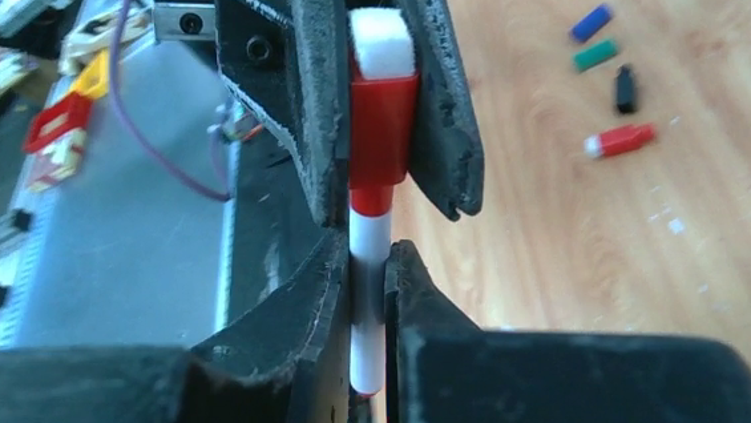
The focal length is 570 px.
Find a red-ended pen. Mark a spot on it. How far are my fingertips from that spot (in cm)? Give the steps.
Where the fingertips would meet: at (371, 248), depth ≈ 14.9 cm
Red-ended pen: at (625, 139), depth ≈ 35.0 cm
Ahead = object depth − fingertip depth = 35.0 − 14.9 = 20.1 cm
Right of the fingertips ≈ 14.8 cm
Down from the fingertips ≈ -4.3 cm
Distance = √(ahead² + right² + down²) = √(20.1² + 14.8² + (-4.3)²) = 25.3 cm
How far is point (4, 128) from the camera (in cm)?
347.1
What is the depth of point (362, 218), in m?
0.116
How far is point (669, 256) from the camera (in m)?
0.315
